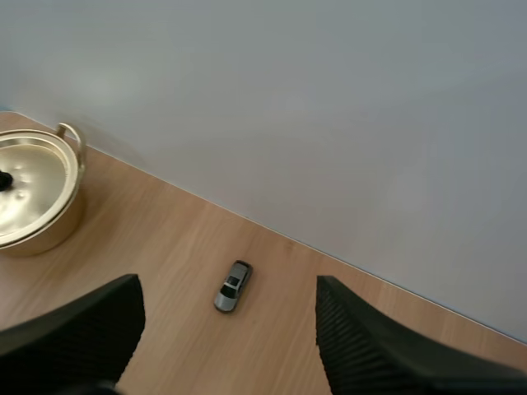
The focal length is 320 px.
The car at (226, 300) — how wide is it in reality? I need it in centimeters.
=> Roughly 2.5 centimeters.
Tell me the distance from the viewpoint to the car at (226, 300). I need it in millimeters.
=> Roughly 382 millimeters.
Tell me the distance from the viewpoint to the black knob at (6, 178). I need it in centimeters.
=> Roughly 37.3 centimeters.
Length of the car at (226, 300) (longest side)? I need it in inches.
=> Roughly 2.5 inches.
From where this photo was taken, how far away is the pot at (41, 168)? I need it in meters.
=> Roughly 0.401 meters.
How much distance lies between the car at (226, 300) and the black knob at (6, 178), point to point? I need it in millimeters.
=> Roughly 297 millimeters.
